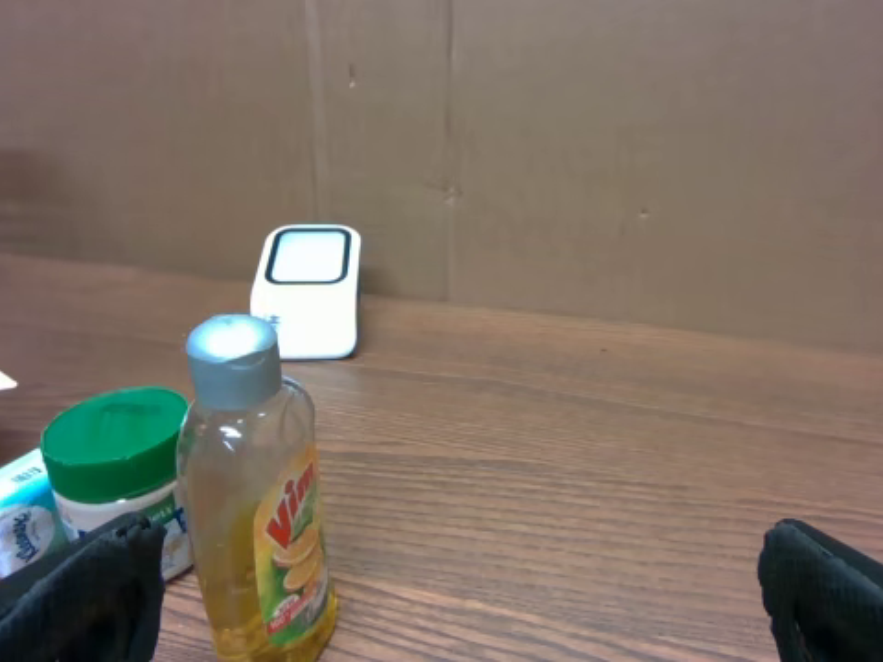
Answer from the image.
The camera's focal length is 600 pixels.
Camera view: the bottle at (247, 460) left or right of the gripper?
Left.
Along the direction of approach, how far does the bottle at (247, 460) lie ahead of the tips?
103 mm.
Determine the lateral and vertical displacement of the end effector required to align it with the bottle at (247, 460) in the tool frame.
83 mm left / 62 mm down.
